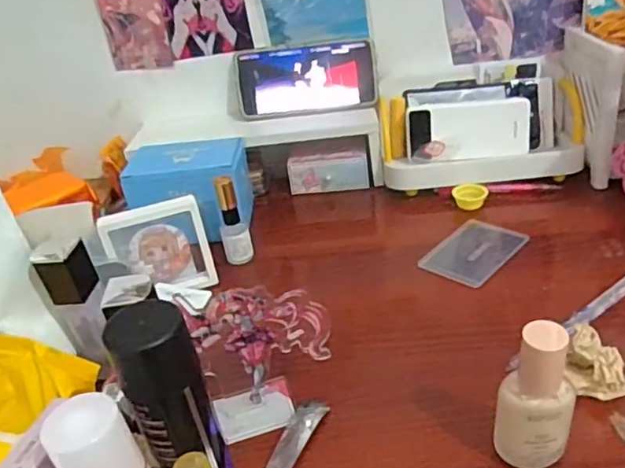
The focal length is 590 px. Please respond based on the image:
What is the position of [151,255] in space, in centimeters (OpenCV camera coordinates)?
(-15.2, 2.1, 57.3)

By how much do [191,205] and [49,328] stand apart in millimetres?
160

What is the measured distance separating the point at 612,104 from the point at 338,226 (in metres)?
0.342

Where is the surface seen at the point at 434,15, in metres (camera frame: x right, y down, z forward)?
(0.145, -0.259, 0.710)

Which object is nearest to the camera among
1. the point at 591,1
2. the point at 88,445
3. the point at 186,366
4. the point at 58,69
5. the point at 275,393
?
the point at 88,445

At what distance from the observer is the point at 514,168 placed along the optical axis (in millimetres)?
663

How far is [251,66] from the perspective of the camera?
0.726m

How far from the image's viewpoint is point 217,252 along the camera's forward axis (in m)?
0.615

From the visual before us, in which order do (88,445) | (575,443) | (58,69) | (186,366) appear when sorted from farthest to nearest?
(58,69) > (575,443) > (186,366) > (88,445)

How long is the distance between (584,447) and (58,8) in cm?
78.3

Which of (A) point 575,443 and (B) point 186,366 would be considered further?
(A) point 575,443

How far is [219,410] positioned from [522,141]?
474 mm

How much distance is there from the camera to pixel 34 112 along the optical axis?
82.5 cm

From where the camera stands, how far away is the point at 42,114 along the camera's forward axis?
0.830 m

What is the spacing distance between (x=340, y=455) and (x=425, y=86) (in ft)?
1.630

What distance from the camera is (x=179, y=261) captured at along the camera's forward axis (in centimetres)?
57.5

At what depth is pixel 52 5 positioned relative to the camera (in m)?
0.794

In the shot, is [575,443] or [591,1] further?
[591,1]

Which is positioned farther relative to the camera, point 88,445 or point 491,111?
point 491,111

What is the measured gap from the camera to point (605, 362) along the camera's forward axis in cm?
40.4

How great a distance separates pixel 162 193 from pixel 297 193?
0.171 meters

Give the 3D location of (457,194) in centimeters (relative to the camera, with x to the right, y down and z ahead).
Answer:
(16.0, -4.3, 64.8)

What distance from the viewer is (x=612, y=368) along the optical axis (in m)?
0.401
